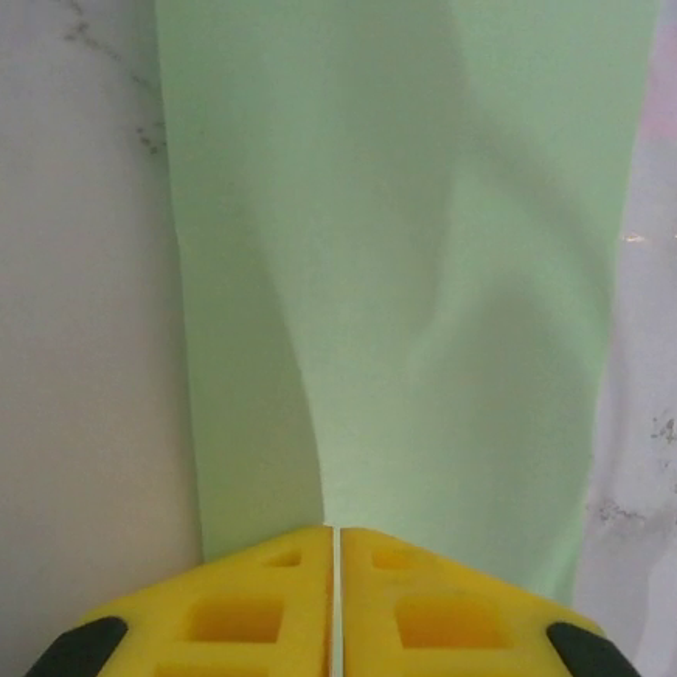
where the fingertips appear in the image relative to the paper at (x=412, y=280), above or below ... Below
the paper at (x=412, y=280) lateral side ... Right
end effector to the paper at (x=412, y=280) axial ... 2.0 centimetres
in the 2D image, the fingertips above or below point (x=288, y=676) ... Above
